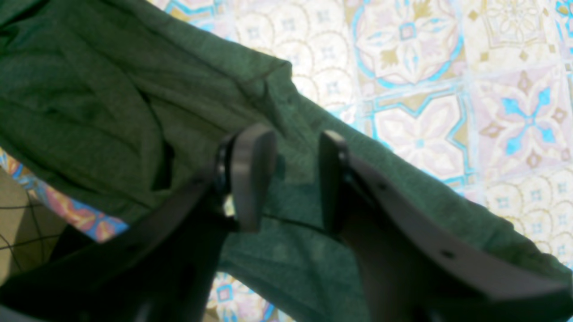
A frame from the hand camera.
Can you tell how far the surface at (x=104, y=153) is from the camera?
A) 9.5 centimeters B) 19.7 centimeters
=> B
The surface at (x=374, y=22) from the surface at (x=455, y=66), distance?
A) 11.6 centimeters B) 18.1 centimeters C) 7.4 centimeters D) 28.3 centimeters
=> C
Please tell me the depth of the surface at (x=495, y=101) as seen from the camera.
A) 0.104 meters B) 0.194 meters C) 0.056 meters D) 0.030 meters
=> B
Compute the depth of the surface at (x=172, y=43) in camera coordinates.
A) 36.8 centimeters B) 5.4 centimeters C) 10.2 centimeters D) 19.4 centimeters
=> D
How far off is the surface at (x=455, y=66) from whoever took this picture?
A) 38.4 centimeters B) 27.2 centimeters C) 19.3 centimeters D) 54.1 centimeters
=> C
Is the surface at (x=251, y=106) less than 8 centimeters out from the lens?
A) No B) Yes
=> A
